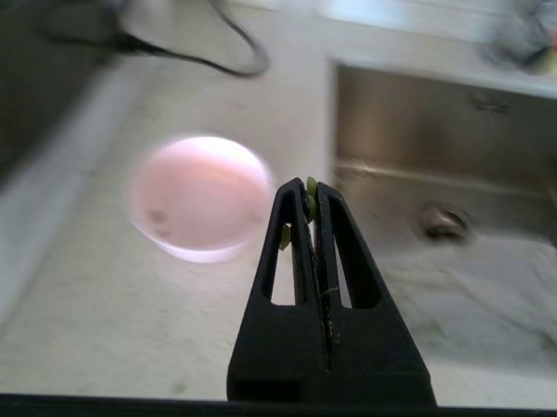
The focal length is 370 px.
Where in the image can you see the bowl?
[201,193]

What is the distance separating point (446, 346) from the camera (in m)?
0.520

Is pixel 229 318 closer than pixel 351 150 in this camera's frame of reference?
Yes

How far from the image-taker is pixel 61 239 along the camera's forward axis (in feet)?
1.091

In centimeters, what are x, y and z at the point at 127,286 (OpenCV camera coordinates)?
(-12.8, 6.6, 31.5)

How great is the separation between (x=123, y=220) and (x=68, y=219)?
5.0cm

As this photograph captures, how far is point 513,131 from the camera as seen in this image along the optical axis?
0.626m

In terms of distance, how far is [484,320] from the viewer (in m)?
0.556

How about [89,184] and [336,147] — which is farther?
[336,147]

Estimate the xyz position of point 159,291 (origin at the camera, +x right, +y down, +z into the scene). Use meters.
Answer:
(-0.101, 0.070, 0.315)

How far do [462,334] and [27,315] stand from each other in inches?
21.07

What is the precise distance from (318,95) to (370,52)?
0.459 ft

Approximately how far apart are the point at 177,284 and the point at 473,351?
1.426 ft

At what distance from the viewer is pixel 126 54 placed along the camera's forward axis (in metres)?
0.474

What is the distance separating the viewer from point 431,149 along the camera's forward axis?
0.677 m

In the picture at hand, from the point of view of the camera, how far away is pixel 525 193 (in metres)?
0.732

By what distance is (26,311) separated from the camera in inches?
11.52

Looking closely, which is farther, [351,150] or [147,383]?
[351,150]
